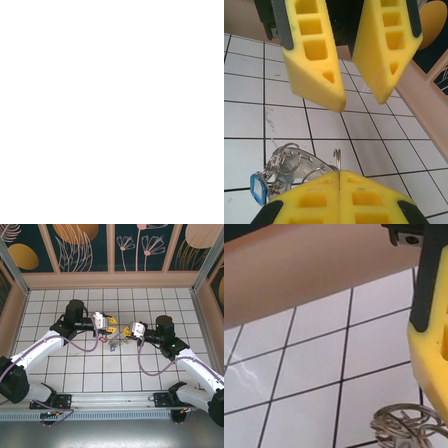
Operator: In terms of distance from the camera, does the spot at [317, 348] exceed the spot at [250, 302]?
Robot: No
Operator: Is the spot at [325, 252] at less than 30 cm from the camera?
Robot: No
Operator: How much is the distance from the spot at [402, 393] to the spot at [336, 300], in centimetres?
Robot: 24.2 cm
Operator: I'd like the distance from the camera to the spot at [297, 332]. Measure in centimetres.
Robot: 67.6 cm
